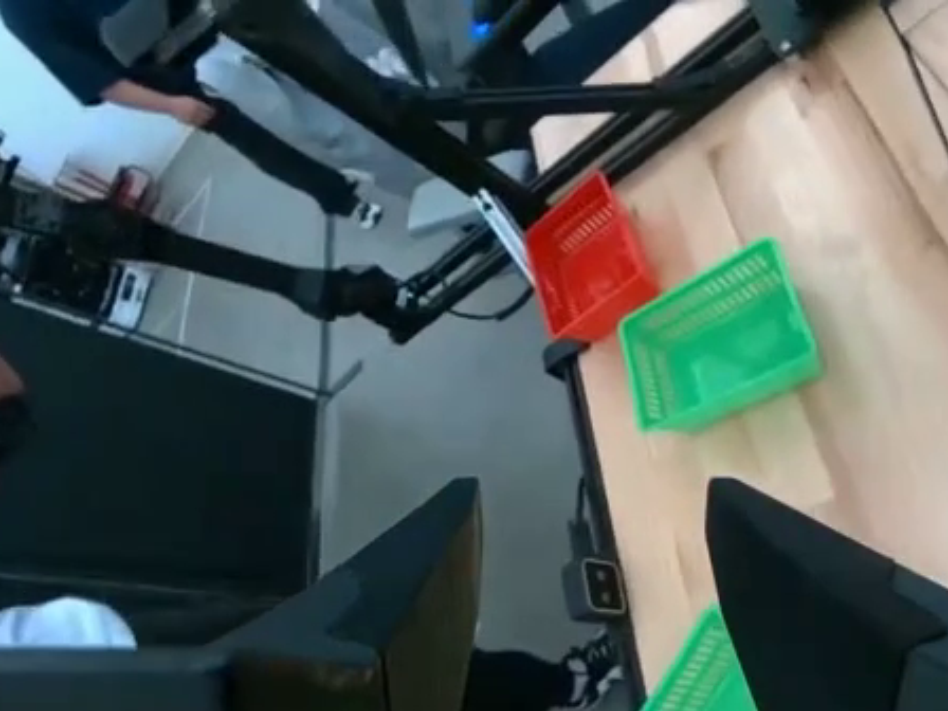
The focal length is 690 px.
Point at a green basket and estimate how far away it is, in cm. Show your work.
Pixel: (720, 345)
Edge pixels: (629, 377), (799, 305)
Size in the image = sqrt((799 - 629)**2 + (377 - 305)**2) = 185 px
Real size ~ 15.0 cm
Distance from the camera = focal length * real size / size in the image = 690 * 15.0 / 185 = 55.9 cm
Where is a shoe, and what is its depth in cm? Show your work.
Pixel: (593, 659)
Edge pixels: (592, 640), (592, 707)
Size in the image = 707 - 640 = 67 px
Real size ~ 13.9 cm
Distance from the camera = focal length * real size / size in the image = 690 * 13.9 / 67 = 143.1 cm
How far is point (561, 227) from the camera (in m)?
0.753
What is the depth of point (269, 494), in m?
2.355
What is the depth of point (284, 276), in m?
0.844
